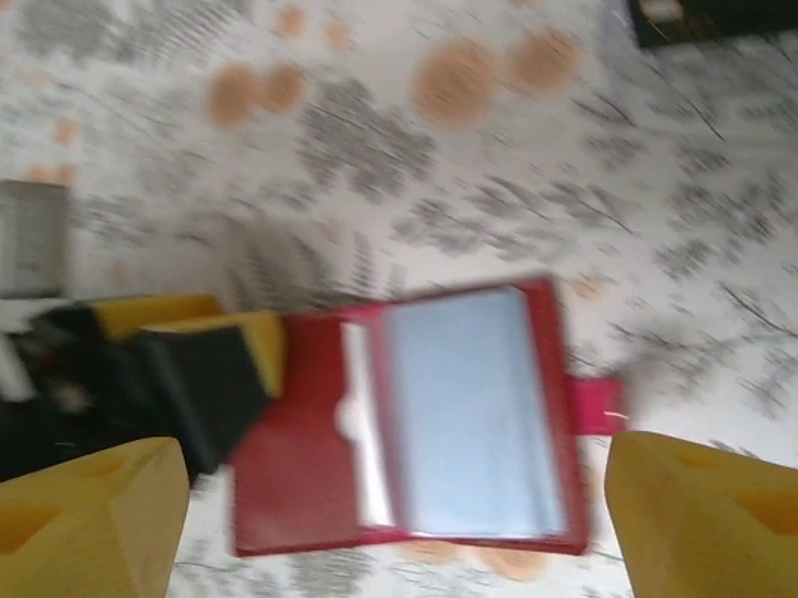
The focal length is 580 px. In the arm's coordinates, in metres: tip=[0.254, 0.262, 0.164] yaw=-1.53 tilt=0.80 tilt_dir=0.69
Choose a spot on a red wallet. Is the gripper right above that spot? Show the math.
Red wallet: pixel (293, 463)
Where the gripper would land: (605, 387)
Offset right in the image ≈ -0.144 m
Offset up in the image ≈ -0.038 m
Image right, in the arm's axes = (cos(yaw), sin(yaw)) = (cos(-1.53), sin(-1.53)) = (0.041, -0.999)
Image up, in the arm's axes = (-sin(yaw), cos(yaw)) = (0.999, 0.041)
Move = offset right * image right + offset up * image up = -0.144 * (0.041, -0.999) + (-0.038) * (0.999, 0.041) = (-0.044, 0.142) m
New position = tip + move = (0.254, 0.262) + (-0.044, 0.142) = (0.210, 0.404) m
Length of the move = sqrt((-0.044)^2 + 0.142^2) = 0.149 m
Lined up (within 0.02 m)? 0.149 >= 0.02, so no
